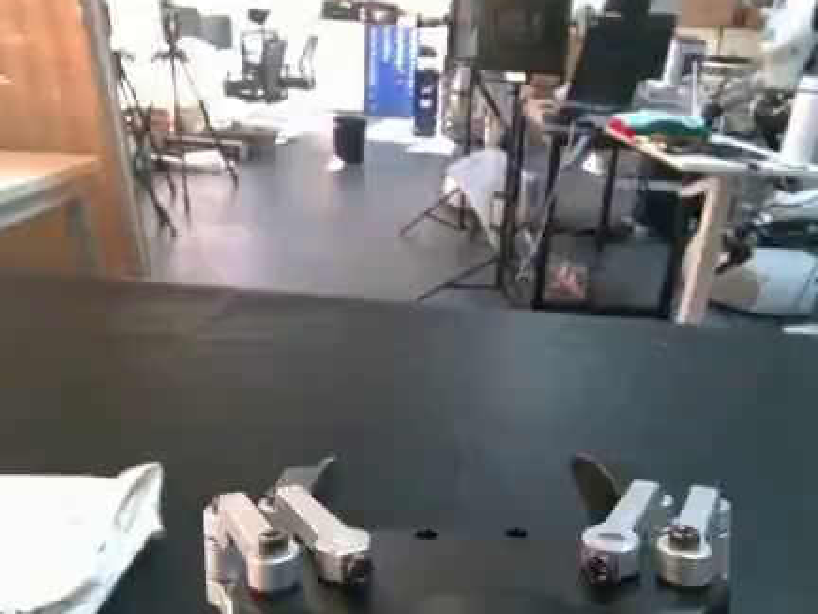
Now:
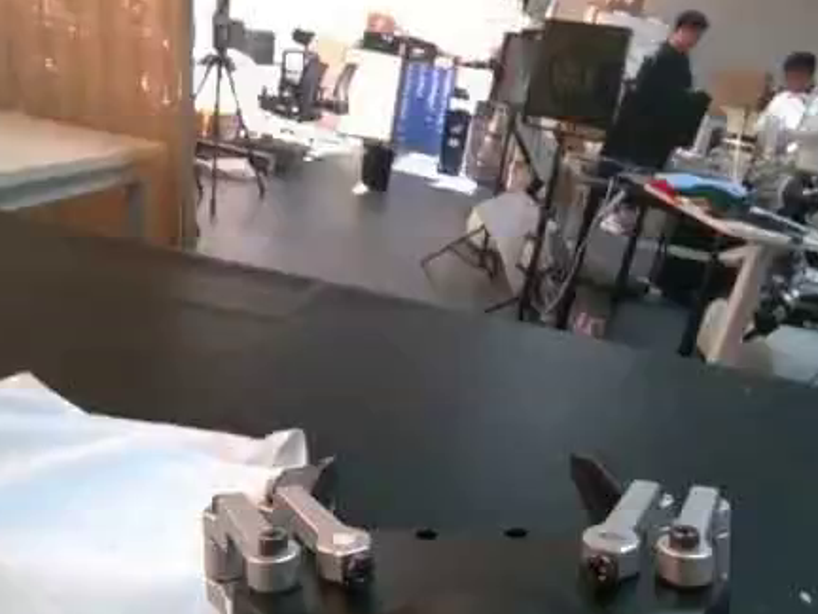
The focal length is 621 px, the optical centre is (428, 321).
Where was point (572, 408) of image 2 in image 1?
[469, 391]
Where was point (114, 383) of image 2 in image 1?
[0, 432]
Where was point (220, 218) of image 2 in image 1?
[195, 216]
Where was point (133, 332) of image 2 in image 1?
[28, 374]
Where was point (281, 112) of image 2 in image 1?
[247, 97]
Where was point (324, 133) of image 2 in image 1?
[295, 111]
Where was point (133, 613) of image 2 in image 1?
out of view
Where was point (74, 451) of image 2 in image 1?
out of view
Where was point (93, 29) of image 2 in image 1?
[12, 49]
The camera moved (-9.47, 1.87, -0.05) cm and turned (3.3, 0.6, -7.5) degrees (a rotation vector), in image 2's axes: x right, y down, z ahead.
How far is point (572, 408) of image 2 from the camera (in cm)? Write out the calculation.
Same point in image 1: (469, 391)
Lens distortion: small
Corrected for the turn = (469, 391) rotated by (-3.3, -0.6, 7.5) degrees = (451, 432)
Parallax in x = 451 − 572 = -121 px
Pixels from centre = 451 − 428 = 23 px
Depth = (focal length × move right − pixels from centre × move ahead) / parallax = (621 × (-9.47) − 23 × (-0.05)) / (-121) = (-5880.87 − (-1.15)) / (-121) = -5879.72 / (-121) = 48.6 cm
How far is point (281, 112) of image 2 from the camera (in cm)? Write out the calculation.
Same point in image 1: (247, 97)
Lens distortion: small
Corrected for the turn = (247, 97) rotated by (-3.3, -0.6, 7.5) degrees = (272, 114)
Parallax in x = 272 − 281 = -9 px, too small to triangulate
Depth ≈ 546.0 cm
